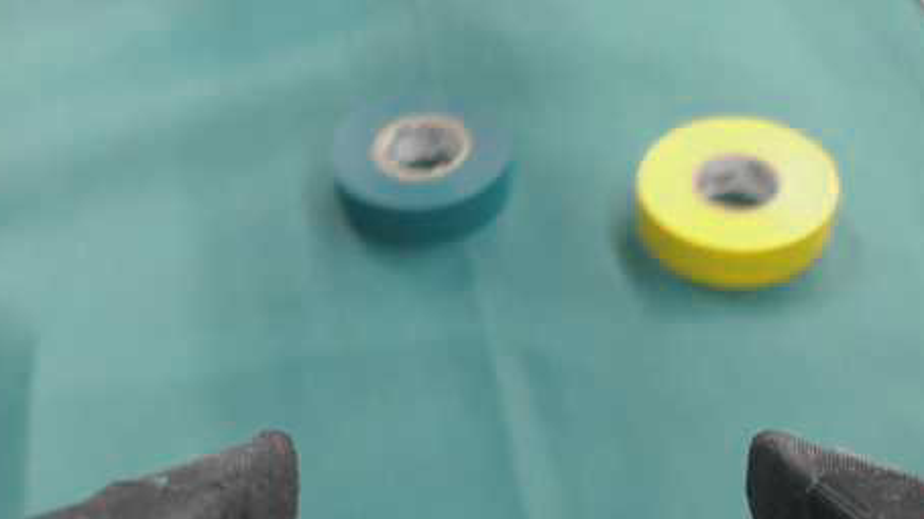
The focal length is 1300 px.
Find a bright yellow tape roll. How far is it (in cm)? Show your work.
Location: (739, 196)
Edges: (638, 203), (837, 203)
Apparent size = 837 - 638 = 199 px
Actual size ≈ 7.4 cm
Distance from the camera = focal length * actual size / apparent size = 1300 * 7.4 / 199 = 48.3 cm
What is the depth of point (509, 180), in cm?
51.5
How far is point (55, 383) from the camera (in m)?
0.458
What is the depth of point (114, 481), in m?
0.430
